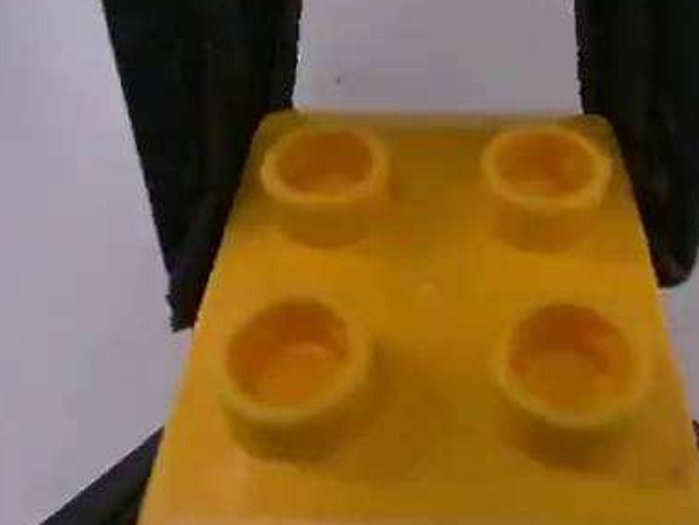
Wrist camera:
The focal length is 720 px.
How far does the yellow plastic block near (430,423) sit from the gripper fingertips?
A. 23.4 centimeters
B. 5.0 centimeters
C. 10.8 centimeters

B

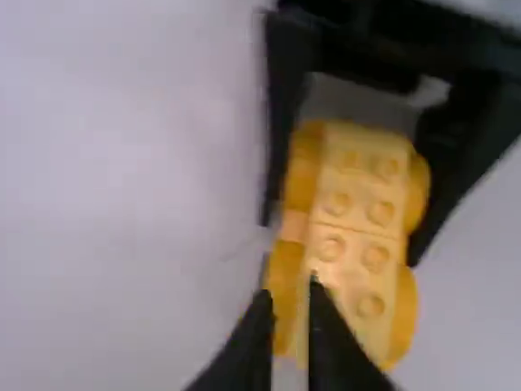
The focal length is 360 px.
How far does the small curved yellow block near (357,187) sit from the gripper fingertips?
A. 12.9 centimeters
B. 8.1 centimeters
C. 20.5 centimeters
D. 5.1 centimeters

D

